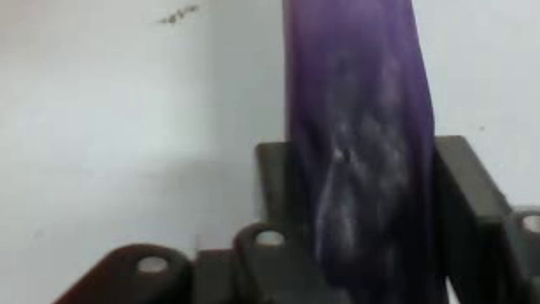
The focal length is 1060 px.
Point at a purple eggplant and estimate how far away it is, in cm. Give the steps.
Pixel: (360, 104)
Opposite edges: (287, 84), (425, 72)
Span in pixels = sqrt((425 - 287)^2 + (84 - 72)^2) = 139 px
True span ≈ 2.5 cm
Distance from the camera = focal length * true span / span in pixels = 1060 * 2.5 / 139 = 19.1 cm
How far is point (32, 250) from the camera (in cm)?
24.0
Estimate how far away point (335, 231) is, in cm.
18.0
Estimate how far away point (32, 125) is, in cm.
24.8
